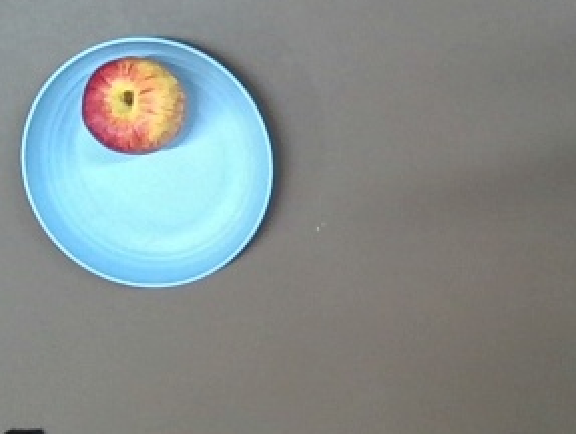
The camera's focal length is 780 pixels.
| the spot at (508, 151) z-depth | 61.3 centimeters |
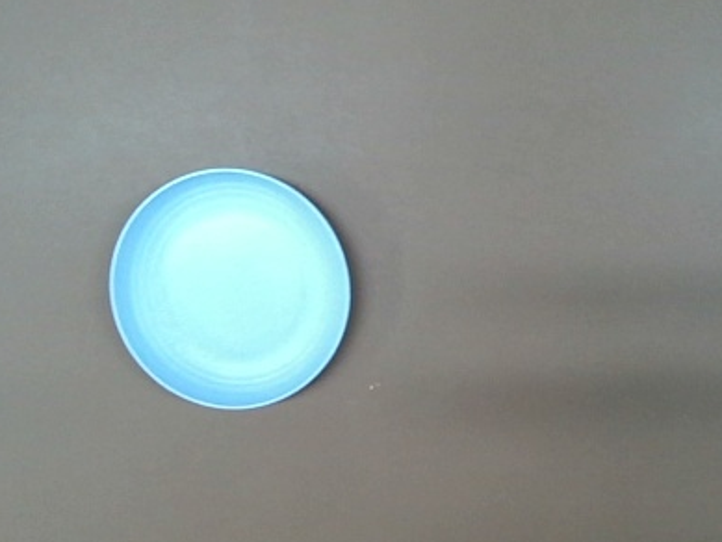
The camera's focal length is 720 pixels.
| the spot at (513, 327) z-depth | 60.3 centimeters |
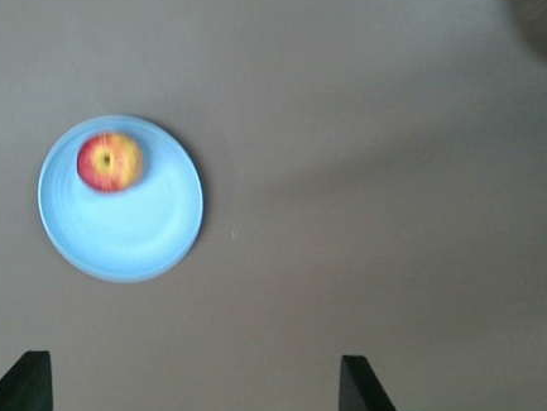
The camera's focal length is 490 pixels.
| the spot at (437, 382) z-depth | 68.7 centimeters |
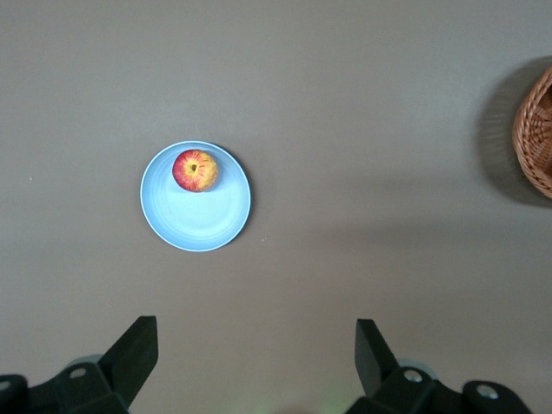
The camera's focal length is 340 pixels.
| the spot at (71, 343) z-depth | 68.8 centimeters |
